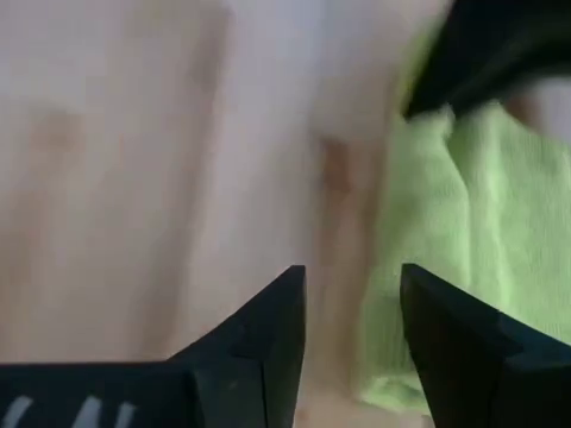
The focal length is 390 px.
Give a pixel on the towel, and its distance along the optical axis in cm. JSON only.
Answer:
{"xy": [529, 238], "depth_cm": 17.0}

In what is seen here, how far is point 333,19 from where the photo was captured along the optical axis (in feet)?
0.64

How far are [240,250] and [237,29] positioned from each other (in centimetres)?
10.4

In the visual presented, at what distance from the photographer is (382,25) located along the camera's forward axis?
20.3 cm

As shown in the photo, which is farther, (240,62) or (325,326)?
(240,62)

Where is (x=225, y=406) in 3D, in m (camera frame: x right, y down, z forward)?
(-0.006, 0.020, 0.041)

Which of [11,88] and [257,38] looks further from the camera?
[257,38]

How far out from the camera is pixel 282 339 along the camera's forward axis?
0.227 feet

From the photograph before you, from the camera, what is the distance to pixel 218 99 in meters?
0.16

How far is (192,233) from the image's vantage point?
0.14 meters

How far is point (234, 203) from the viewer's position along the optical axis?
0.15 meters

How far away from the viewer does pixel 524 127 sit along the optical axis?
19.0 centimetres

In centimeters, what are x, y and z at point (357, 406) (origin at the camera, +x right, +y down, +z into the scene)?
(2.6, 6.8, 13.4)

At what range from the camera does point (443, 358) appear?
0.248 ft

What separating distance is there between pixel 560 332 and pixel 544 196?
0.212 ft

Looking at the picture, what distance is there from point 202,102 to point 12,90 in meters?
0.07

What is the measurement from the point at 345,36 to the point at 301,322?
0.16m
